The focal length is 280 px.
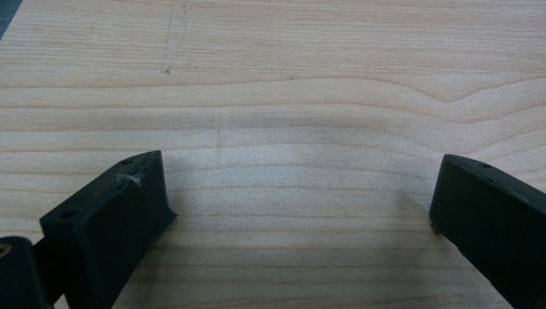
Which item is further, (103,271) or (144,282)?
(144,282)

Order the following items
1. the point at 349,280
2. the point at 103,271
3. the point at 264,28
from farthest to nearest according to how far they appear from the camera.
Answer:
1. the point at 264,28
2. the point at 349,280
3. the point at 103,271

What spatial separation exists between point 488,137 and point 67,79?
18.2cm

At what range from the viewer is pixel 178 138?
0.112m

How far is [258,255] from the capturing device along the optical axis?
9.3 centimetres

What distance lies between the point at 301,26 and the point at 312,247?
0.106m

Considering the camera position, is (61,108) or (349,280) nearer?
(349,280)

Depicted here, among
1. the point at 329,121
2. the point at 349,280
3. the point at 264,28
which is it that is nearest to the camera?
the point at 349,280

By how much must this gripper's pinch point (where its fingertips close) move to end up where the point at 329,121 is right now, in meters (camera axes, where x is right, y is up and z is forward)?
(0.013, 0.021, 0.002)

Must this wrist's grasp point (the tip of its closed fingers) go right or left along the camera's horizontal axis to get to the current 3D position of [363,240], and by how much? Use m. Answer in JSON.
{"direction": "right", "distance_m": 0.021}

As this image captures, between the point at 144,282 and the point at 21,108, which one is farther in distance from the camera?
the point at 21,108

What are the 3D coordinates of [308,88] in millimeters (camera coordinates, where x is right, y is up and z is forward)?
(15, 29, 123)

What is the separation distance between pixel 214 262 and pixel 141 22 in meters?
0.123

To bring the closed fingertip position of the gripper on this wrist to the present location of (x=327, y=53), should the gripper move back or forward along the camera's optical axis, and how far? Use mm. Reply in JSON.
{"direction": "forward", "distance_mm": 18}

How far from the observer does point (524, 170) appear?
106mm

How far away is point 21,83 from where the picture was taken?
124 mm

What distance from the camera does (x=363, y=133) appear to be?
11.3 centimetres

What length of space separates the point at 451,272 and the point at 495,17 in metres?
0.132

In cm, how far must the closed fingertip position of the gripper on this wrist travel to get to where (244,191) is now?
2.4

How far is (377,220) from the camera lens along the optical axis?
9.8 centimetres

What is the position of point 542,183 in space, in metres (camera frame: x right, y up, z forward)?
(0.100, -0.011, 0.103)

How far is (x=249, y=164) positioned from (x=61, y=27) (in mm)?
123

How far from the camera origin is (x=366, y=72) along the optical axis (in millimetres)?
127

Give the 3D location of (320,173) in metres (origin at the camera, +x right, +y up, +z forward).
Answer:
(0.018, -0.007, 0.106)

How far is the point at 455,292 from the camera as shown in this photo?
0.288 ft

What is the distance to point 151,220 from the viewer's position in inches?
3.09

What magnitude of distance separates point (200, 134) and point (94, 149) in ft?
0.137
